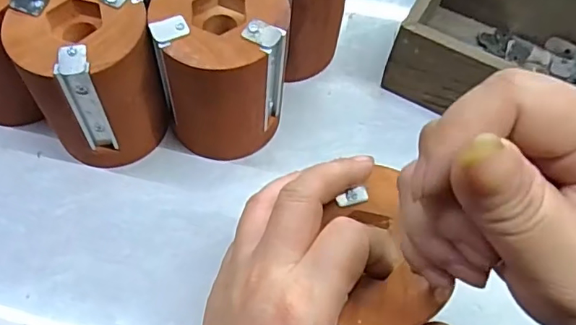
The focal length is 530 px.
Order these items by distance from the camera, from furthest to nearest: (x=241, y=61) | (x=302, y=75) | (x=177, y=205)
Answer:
(x=302, y=75)
(x=177, y=205)
(x=241, y=61)

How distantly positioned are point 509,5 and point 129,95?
0.941ft

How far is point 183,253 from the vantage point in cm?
33.7

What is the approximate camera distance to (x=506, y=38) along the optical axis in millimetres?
421

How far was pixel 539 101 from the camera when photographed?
14.6 cm

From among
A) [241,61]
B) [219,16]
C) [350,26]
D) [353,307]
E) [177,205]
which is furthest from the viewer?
[350,26]

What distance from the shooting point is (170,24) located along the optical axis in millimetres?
293

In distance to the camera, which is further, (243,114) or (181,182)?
(181,182)

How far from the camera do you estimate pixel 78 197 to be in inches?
13.56

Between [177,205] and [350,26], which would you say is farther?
[350,26]

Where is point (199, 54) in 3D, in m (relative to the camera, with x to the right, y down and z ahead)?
(-0.048, -0.058, 0.285)

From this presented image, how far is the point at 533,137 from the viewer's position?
149mm

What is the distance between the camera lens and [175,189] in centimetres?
35.8

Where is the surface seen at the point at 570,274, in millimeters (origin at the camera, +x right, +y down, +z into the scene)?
(74, 30, 147)

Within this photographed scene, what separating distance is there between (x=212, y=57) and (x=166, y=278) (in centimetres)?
14.1

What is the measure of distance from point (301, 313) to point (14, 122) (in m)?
0.275

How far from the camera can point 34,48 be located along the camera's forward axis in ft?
0.931

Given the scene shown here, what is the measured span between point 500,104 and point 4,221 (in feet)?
1.023

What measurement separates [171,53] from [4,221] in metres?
0.166

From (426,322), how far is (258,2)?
190 mm

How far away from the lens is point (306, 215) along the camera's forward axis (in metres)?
0.220

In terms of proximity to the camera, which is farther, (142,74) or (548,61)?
(548,61)

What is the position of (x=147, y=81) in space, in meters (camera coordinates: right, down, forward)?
(-0.085, -0.048, 0.314)
